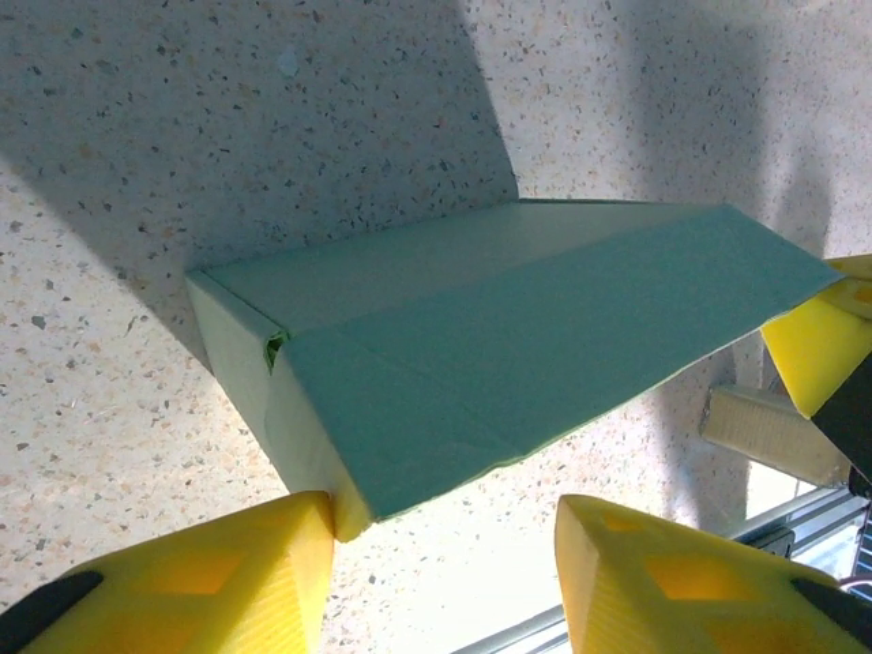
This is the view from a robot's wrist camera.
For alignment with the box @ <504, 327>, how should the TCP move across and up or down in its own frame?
0.5 in right, 0.9 in up
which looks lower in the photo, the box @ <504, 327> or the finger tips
the finger tips
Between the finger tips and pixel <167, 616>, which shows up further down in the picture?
pixel <167, 616>
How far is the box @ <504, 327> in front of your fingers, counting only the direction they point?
1.2 in
